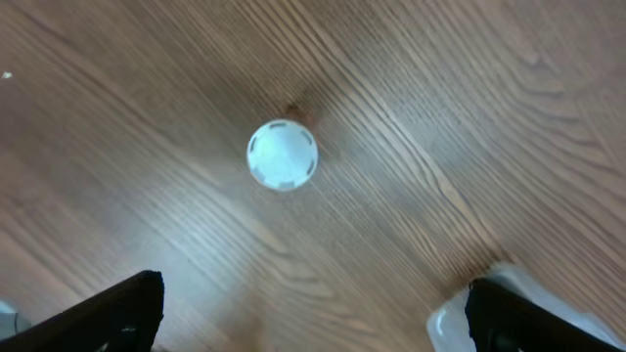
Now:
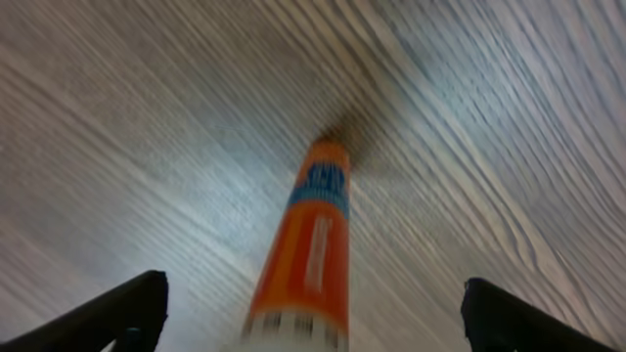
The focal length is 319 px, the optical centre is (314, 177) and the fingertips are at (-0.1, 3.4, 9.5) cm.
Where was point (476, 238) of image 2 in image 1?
[399, 172]
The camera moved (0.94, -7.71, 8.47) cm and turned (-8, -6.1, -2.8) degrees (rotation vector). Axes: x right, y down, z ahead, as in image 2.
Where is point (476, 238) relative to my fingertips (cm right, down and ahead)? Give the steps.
In image 1: (399, 172)
Lens distortion: small
Corrected for the turn = (399, 172) rotated by (8, 6.1, 2.8) degrees = (439, 131)
Parallax in y = 131 − 238 = -107 px
Pixels from centre = 131 − 177 = -46 px
Depth = (focal length × move down − pixels from centre × move ahead) / parallax = (319 × (-7.71) − (-46) × 8.47) / (-107) = (-2459.49 − (-389.62)) / (-107) = -2069.87 / (-107) = 19.3 cm
Right of the camera = (x − centre x) × depth / focal length = (476 − 314) × 19.3 / 319 = 9.8 cm
Down from the camera = (y − centre y) × depth / focal length = (238 − 177) × 19.3 / 319 = 3.7 cm
Offset = (right, down, depth) − fingertips = (9.8, 3.7, 19.3) − (-0.1, 3.4, 9.5) = (9.9, 0.3, 9.8) cm
Is that point where the fingertips would close? no
